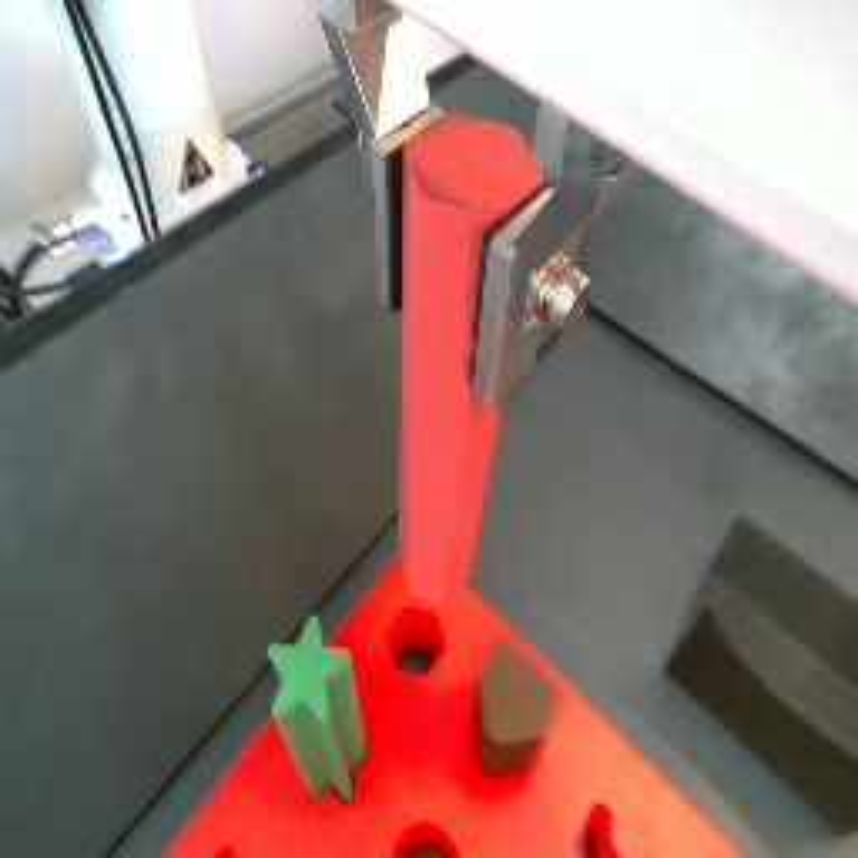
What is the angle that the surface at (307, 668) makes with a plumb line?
87 degrees
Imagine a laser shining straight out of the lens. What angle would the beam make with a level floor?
48 degrees
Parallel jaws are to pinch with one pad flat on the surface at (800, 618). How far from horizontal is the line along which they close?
39 degrees
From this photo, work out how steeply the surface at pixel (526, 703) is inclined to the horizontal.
1 degree
